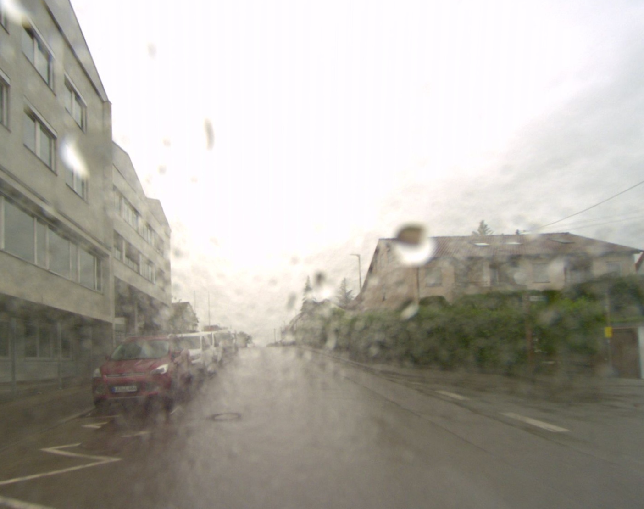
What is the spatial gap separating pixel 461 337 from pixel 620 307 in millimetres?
12415

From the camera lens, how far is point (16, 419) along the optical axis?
24.7 feet

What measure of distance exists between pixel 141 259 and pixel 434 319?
2697 centimetres

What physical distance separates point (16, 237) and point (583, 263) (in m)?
35.4

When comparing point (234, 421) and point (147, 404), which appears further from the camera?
point (147, 404)

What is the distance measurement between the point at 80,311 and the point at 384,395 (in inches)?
516

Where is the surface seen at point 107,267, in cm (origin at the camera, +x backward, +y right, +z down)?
(-2068, -1126, 60)

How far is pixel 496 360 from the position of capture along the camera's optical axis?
14842 millimetres

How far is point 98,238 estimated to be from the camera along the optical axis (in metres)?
20.4

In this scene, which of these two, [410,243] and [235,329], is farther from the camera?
[235,329]

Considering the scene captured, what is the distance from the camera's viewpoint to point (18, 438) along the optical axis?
20.1 feet

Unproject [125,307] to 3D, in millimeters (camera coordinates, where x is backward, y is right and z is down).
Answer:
(-43181, -21761, 5615)

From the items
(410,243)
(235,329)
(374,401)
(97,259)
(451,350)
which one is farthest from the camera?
(235,329)

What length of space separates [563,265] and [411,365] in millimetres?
18878

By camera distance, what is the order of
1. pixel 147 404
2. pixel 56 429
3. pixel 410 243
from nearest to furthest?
pixel 56 429 → pixel 147 404 → pixel 410 243

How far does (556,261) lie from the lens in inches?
1249

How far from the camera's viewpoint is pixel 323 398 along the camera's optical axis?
10.4 m

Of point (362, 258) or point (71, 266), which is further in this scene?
point (362, 258)

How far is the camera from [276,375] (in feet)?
53.8

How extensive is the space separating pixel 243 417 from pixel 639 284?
23129 mm

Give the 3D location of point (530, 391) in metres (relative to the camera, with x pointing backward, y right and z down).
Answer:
(-11.85, 5.61, 3.81)

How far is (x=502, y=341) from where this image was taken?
15.0 meters

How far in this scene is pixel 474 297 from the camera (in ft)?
82.0
